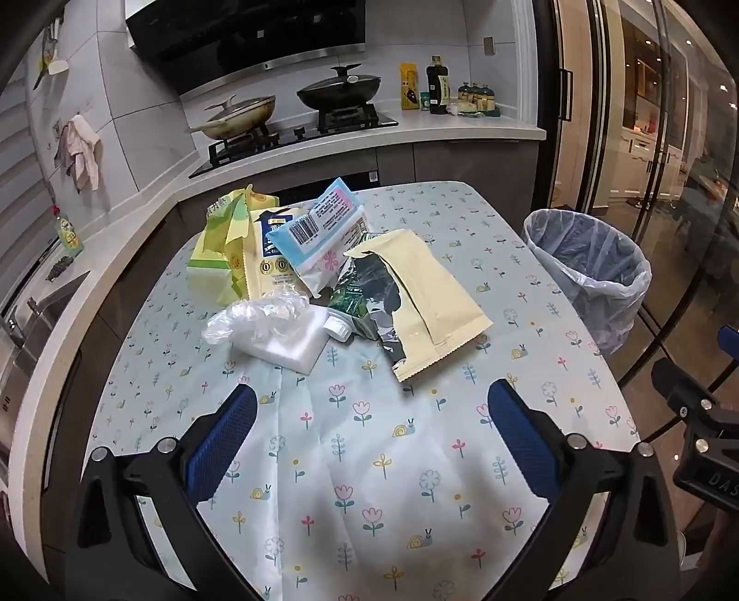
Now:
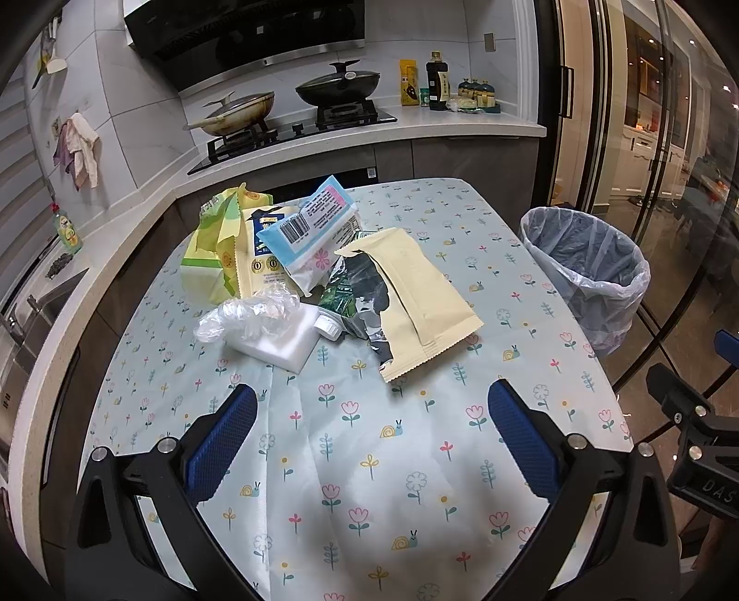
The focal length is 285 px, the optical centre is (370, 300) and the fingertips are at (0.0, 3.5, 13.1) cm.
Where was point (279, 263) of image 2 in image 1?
[288, 264]
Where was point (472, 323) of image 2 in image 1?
[481, 323]
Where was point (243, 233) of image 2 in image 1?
[251, 234]
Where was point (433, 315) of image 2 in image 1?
[444, 315]
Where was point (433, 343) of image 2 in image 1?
[444, 342]
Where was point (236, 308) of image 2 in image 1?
[246, 309]
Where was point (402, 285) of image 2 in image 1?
[413, 285]
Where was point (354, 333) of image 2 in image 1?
[364, 334]
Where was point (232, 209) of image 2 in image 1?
[240, 210]
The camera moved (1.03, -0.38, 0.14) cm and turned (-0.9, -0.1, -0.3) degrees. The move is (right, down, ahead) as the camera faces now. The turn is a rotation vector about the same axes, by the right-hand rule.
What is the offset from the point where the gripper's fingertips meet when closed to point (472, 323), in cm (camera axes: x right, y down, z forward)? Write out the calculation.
Match in image 1: (481, 323)
Lens distortion: small
Without the rotation = (481, 323) rotated by (0.9, 0.1, 0.3) degrees = (481, 319)
Disparity in x = 481 - 472 = 9 px, too small to triangulate
Estimated depth ≈ 24.8 cm
Right of the camera ≈ 9.3 cm
Down from the camera ≈ 2.1 cm
Offset = (right, down, depth) - fingertips = (9.3, 2.1, 24.8) - (0.0, 3.5, 13.1) = (9.3, -1.4, 11.7) cm
Between the fingers? no
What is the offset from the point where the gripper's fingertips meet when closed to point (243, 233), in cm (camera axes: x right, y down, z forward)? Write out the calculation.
Match in image 1: (251, 234)
Lens distortion: small
Without the rotation = (251, 234) rotated by (0.9, 0.1, 0.3) degrees = (251, 229)
Disparity in x = 251 - 243 = 8 px, too small to triangulate
Estimated depth ≈ 28.2 cm
Right of the camera ≈ -13.8 cm
Down from the camera ≈ -7.3 cm
Offset = (right, down, depth) - fingertips = (-13.8, -7.3, 28.2) - (0.0, 3.5, 13.1) = (-13.8, -10.8, 15.1) cm
Between the fingers? no
